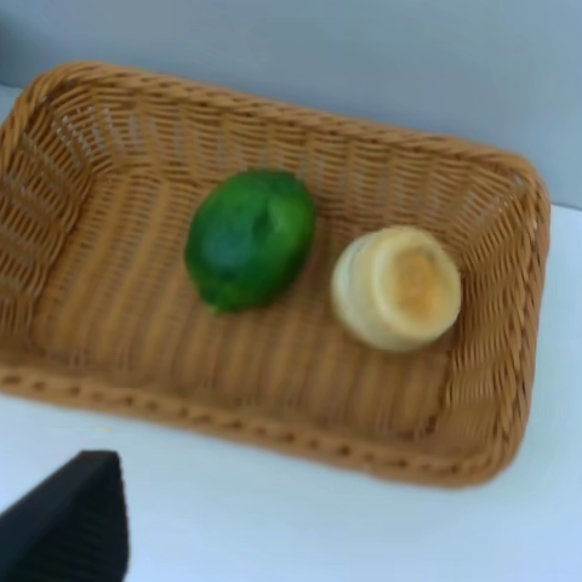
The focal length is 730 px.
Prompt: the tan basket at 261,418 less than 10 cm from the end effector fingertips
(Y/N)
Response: N.

